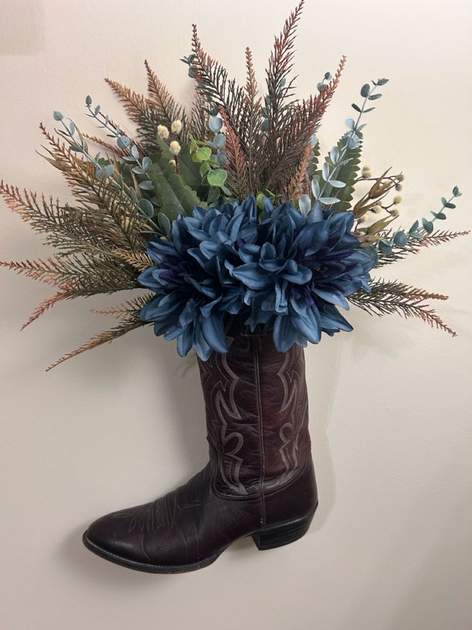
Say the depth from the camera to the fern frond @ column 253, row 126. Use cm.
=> 75.8
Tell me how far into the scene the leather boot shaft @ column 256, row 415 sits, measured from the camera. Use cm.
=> 80.5
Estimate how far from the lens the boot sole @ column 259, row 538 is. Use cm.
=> 86.8
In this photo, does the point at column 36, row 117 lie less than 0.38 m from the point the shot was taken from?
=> No
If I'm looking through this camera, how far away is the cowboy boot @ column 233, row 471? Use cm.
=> 83.0
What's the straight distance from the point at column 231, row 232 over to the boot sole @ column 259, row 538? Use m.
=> 0.440
